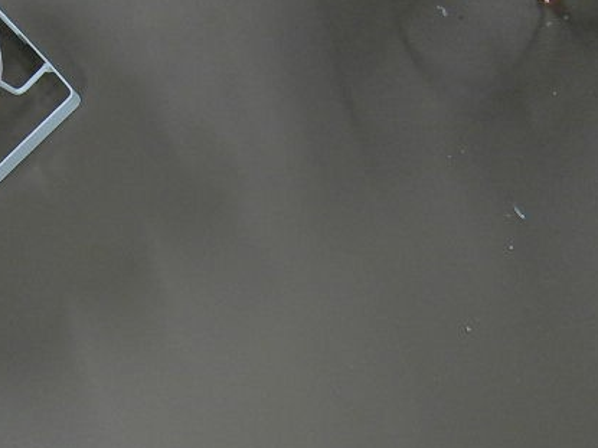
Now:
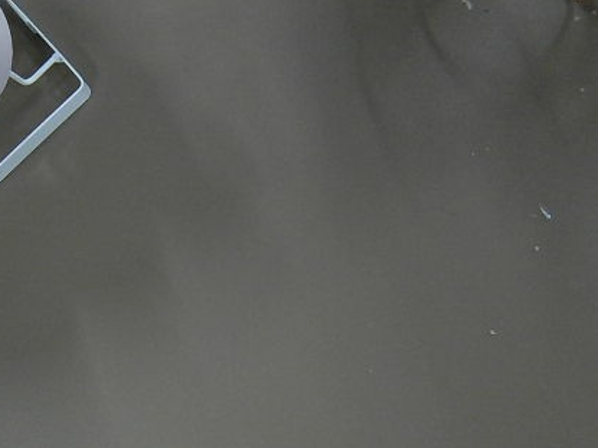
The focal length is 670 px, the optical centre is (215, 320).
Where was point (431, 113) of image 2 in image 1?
[408, 117]
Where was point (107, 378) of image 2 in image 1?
[99, 375]
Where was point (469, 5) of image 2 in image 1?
[444, 11]
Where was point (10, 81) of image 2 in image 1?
[2, 91]
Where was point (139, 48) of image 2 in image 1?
[126, 56]
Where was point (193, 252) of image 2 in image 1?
[180, 254]
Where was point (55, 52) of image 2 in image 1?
[45, 62]
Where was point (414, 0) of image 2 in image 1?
[391, 7]
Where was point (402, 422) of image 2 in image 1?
[382, 416]
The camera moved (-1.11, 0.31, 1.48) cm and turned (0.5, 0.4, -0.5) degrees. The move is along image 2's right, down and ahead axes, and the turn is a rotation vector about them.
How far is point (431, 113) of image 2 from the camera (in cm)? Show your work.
Same point in image 1: (408, 117)
Lens distortion: small
Without the rotation = (408, 117) rotated by (-0.5, -0.4, 0.5) degrees = (404, 125)
Disparity in x = 404 − 431 = -27 px
Pixels from centre = 404 − 215 = 189 px
Depth = (focal length × move right − pixels from centre × move ahead) / disparity = (670 × (-1.11) − 189 × 1.48) / (-27) = (-743.7 − 279.72) / (-27) = -1023.42 / (-27) = 37.9 cm
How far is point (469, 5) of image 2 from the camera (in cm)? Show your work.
Same point in image 1: (444, 11)
Lens distortion: small
Without the rotation = (444, 11) rotated by (-0.5, -0.4, 0.5) degrees = (441, 21)
Disparity in x = 441 − 469 = -28 px
Pixels from centre = 441 − 215 = 226 px
Depth = (focal length × move right − pixels from centre × move ahead) / disparity = (670 × (-1.11) − 226 × 1.48) / (-28) = (-743.7 − 334.48) / (-28) = -1078.18 / (-28) = 38.5 cm
